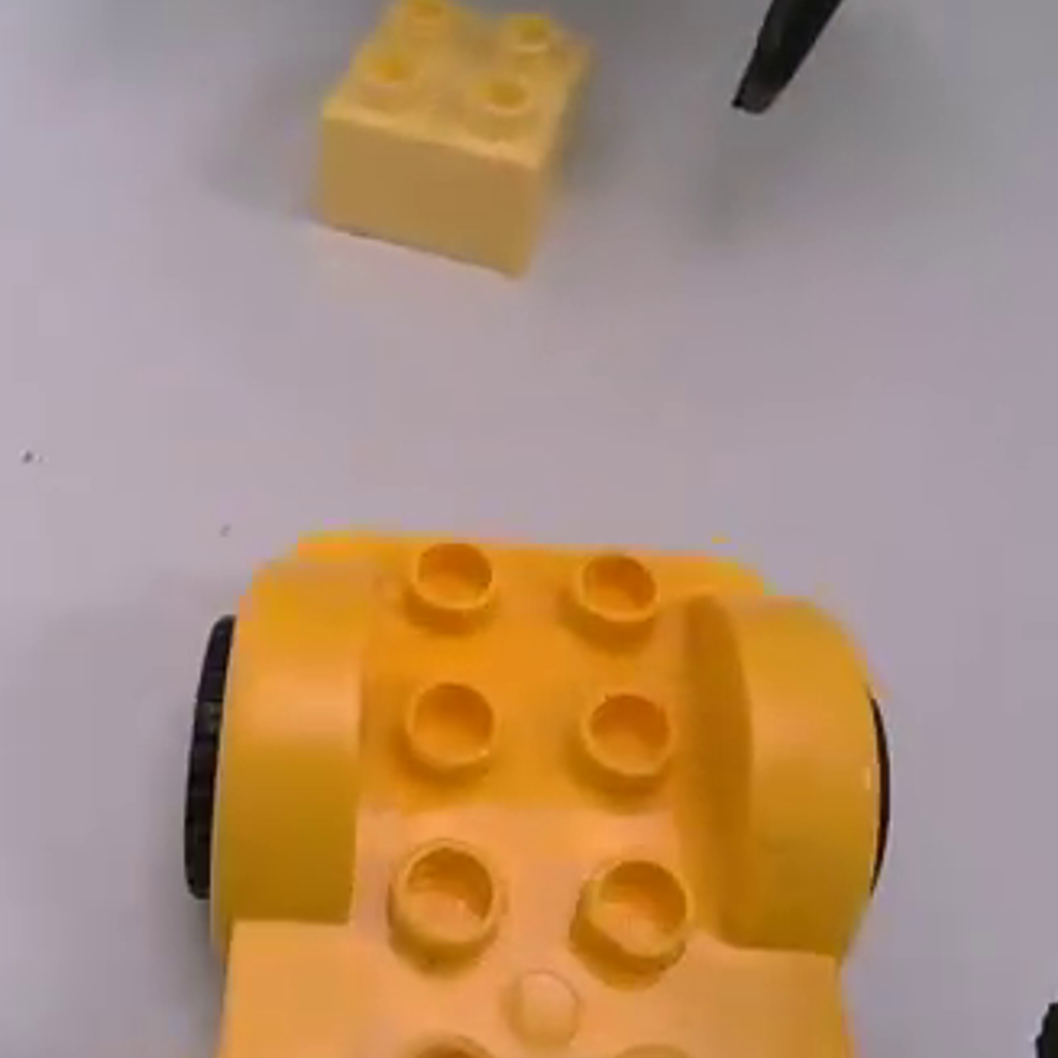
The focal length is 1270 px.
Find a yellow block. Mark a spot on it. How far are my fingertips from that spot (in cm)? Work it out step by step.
Where the fingertips would meet: pixel (435, 1014), depth ≈ 9.5 cm
Yellow block: pixel (451, 131), depth ≈ 17.1 cm
Forward = object depth − fingertip depth = 17.1 − 9.5 = 7.6 cm
Right of the fingertips ≈ 0.3 cm
Down from the fingertips ≈ -9.2 cm
Straight-line distance = √(forward² + right² + down²) = √(7.6² + 0.3² + (-9.2)²) = 11.9 cm
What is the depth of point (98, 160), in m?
0.192
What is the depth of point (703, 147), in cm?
20.7
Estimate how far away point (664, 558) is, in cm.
12.8
